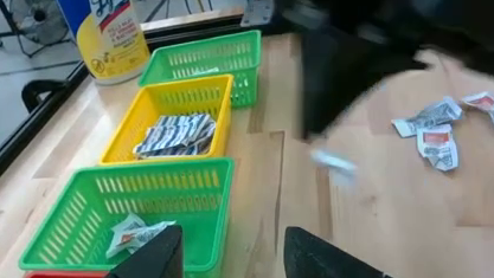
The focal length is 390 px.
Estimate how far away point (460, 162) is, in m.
0.334
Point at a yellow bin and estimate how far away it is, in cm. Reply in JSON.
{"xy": [198, 95], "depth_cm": 46.0}
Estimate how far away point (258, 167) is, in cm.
39.3
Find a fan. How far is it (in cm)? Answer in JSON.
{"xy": [34, 10], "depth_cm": 355.0}
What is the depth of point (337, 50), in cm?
20.7
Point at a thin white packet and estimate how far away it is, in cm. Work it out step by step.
Position in the image: (437, 147)
Endpoints: (419, 152), (455, 145)
Span in pixels = √((455 − 419)² + (152 − 145)²) = 37 px
Actual span ≈ 3.1 cm
Distance = focal length × actual span / span in pixels = 390 × 3.1 / 37 = 32.7 cm
